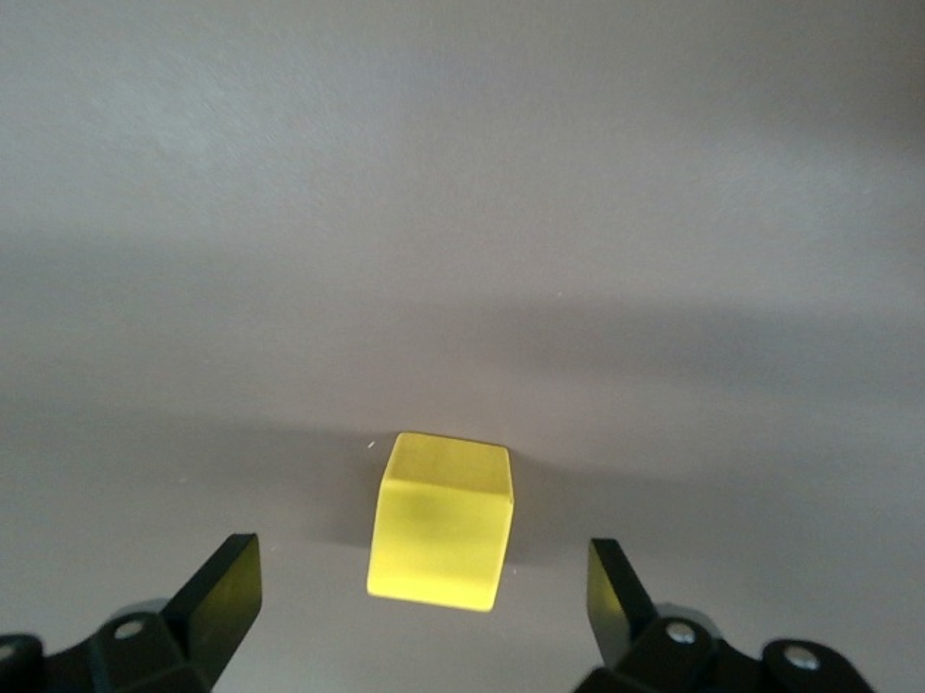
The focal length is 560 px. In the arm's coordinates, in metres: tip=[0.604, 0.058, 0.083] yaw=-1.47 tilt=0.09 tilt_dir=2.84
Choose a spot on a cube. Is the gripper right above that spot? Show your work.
Cube: at (442, 519)
Going straight down, the gripper lands at: (439, 488)
Error right in the picture ≈ 0.001 m
Error up in the picture ≈ -0.011 m
Picture right, in the arm's axes = (cos(yaw), sin(yaw)) = (cos(-1.47), sin(-1.47)) = (0.101, -0.995)
Picture up, in the arm's axes = (-sin(yaw), cos(yaw)) = (0.995, 0.101)
Move = error right * picture right + error up * picture up = 0.001 * (0.101, -0.995) + (-0.011) * (0.995, 0.101) = (-0.011, -0.002) m
Target = tip + move = (0.604, 0.058) + (-0.011, -0.002) = (0.593, 0.056) m
Length of the move = sqrt((-0.011)^2 + (-0.002)^2) = 0.011 m
Lined up (within 0.02 m)? 0.011 < 0.02, so yes
